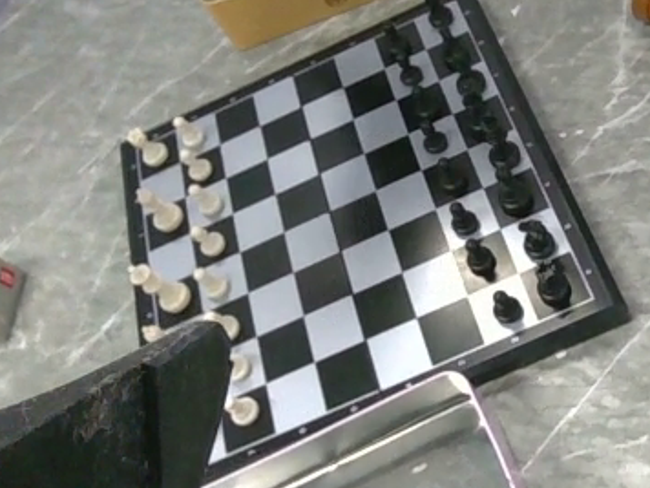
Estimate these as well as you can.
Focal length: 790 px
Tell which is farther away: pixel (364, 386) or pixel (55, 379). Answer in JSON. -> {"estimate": "pixel (55, 379)"}
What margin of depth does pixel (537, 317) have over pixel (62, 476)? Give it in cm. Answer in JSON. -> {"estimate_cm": 31.7}
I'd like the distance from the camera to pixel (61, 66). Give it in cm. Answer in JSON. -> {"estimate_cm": 73.2}
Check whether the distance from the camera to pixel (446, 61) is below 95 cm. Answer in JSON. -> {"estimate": true}
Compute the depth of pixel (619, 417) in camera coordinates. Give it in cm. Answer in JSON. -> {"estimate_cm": 39.0}
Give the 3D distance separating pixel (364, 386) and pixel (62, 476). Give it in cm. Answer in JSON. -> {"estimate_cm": 35.2}
